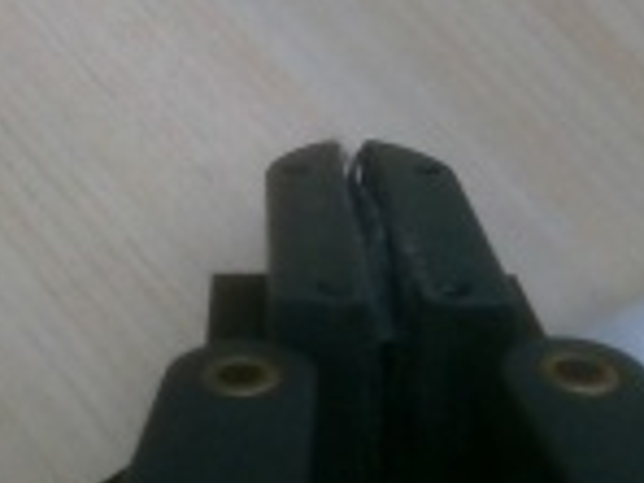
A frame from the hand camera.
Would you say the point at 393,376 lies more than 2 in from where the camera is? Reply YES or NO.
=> YES
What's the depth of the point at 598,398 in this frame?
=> 2.7 in
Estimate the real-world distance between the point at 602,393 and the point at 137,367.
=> 2.5 in
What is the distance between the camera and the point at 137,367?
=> 4.6 in
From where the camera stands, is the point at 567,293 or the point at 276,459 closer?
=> The point at 276,459
